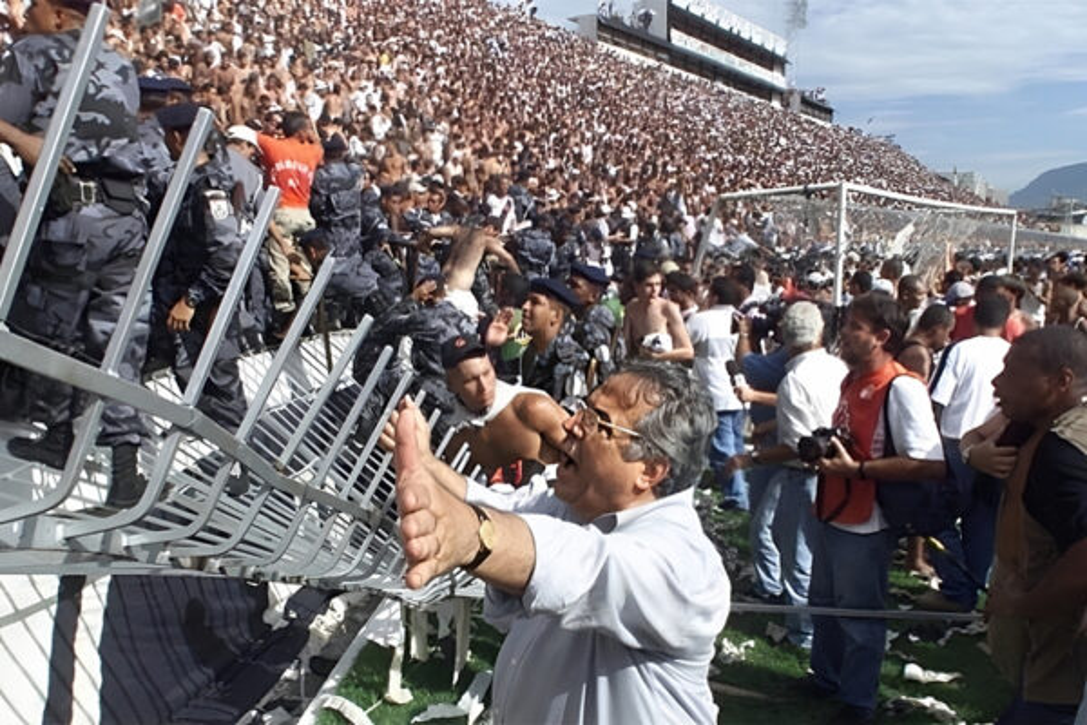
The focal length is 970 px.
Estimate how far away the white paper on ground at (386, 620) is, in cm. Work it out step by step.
Edges: (388, 598), (388, 648)
Physical span: about 22.3 cm
Apparent span = 648 - 598 = 50 px
Depth = focal length * physical span / apparent span = 970 * 22.3 / 50 = 432.6 cm
